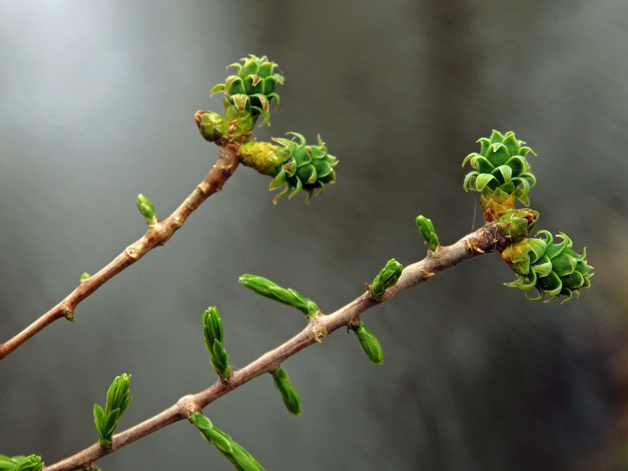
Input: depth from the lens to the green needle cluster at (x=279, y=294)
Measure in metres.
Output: approx. 0.097 m
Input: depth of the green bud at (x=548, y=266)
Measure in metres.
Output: approx. 0.087 m
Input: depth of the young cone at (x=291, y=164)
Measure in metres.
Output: approx. 0.097 m
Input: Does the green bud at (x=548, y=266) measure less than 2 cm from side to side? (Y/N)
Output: Y
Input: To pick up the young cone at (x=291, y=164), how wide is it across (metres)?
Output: approx. 0.010 m
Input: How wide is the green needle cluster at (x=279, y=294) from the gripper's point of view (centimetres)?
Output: approx. 0.2 cm
